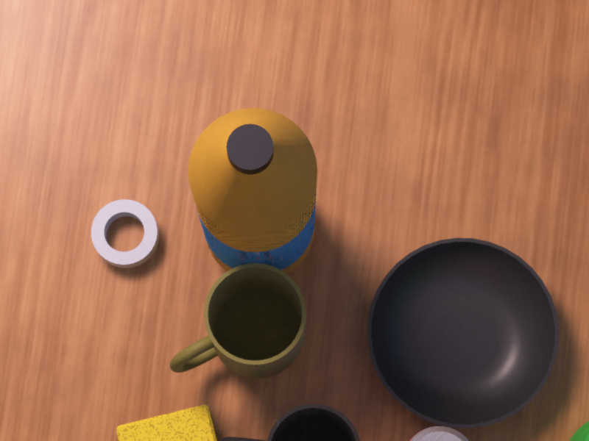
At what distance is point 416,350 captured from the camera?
1.477 metres

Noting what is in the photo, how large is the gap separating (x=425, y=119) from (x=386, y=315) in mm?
167

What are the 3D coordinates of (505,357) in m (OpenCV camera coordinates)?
(0.167, 0.109, 1.476)

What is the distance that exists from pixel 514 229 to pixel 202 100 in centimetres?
27.3

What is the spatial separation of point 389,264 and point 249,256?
0.174 meters

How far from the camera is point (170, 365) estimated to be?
140.7 centimetres

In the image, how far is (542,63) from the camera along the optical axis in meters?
1.521

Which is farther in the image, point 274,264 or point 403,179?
point 403,179

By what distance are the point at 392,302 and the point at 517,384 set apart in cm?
11.7

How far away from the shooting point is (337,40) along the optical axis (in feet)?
5.003

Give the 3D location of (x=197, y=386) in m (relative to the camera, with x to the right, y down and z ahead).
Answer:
(-0.077, 0.132, 1.477)

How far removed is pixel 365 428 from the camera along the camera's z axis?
147.1 cm

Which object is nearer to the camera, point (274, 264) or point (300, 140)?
point (300, 140)

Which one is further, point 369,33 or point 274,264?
point 369,33

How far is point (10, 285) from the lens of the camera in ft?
4.890

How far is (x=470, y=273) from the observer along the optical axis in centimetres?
148.3

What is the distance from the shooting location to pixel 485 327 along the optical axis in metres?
1.480
